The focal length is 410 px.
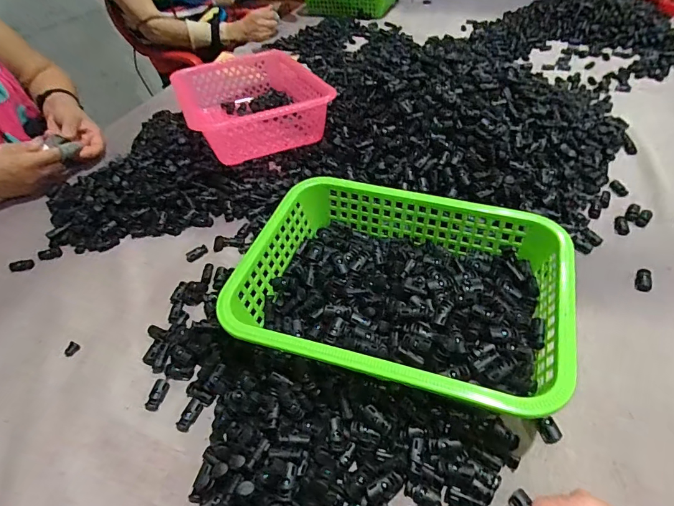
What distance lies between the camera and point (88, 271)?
522 millimetres

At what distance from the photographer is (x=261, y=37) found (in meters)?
1.19

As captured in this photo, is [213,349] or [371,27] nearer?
[213,349]

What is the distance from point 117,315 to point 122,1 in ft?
3.43

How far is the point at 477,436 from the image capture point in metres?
0.34

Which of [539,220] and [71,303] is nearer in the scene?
[539,220]

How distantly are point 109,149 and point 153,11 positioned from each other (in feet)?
2.11

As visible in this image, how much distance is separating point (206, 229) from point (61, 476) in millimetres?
318

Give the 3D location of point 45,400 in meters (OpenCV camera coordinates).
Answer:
(-0.274, 0.138, 0.385)

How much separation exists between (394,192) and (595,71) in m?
0.76

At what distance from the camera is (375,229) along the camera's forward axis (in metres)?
0.49

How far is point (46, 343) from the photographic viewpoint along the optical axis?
1.458ft

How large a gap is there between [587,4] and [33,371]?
1.38m

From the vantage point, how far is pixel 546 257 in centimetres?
40.6

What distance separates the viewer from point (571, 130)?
0.59 m

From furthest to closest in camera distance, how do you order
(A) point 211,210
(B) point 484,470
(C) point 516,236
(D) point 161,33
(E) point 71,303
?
1. (D) point 161,33
2. (A) point 211,210
3. (E) point 71,303
4. (C) point 516,236
5. (B) point 484,470

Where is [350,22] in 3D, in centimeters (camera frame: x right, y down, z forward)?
(3.9, -68.4, 120.7)

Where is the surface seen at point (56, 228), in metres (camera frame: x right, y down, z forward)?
(-0.388, -0.034, 0.570)

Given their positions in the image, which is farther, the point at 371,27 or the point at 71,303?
the point at 371,27

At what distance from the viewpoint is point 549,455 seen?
1.093ft

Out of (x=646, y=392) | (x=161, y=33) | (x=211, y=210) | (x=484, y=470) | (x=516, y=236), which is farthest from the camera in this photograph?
(x=161, y=33)

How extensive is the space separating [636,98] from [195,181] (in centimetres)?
83.5

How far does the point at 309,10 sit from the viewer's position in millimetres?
1331
